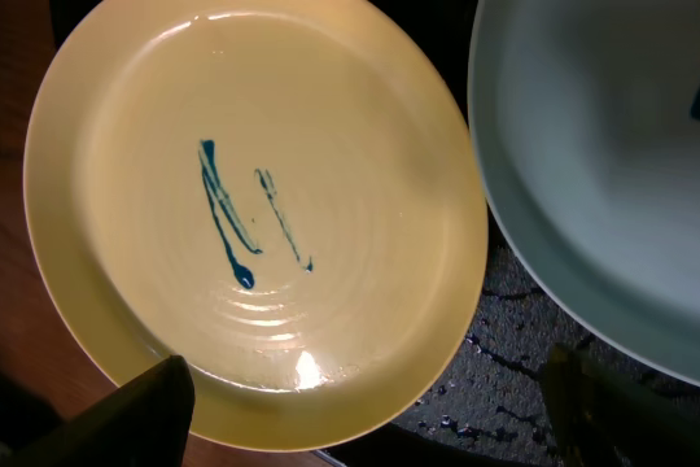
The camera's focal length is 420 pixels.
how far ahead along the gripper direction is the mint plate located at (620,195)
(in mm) Looks like 55 millimetres.
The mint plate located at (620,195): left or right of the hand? Easy: right.
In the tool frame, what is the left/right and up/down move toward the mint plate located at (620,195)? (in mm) Shift 84 millimetres right and 26 millimetres up.
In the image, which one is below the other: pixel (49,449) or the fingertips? Pixel (49,449) appears below the fingertips in the image.
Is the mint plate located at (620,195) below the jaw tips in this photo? No.
